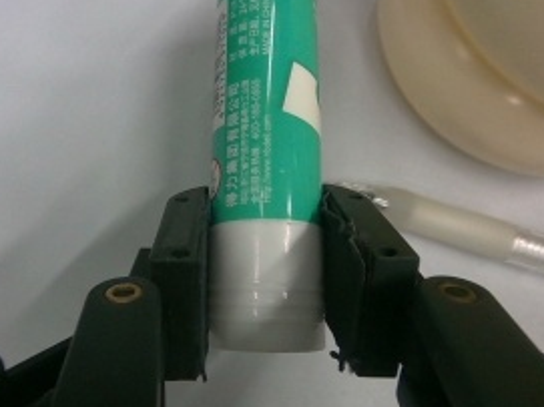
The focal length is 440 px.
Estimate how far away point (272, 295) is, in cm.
8.3
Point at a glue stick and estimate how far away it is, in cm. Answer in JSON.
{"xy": [265, 287], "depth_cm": 8.4}
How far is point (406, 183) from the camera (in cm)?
13.9
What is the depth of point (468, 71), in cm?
11.3
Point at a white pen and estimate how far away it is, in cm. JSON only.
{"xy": [468, 231], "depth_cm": 13.2}
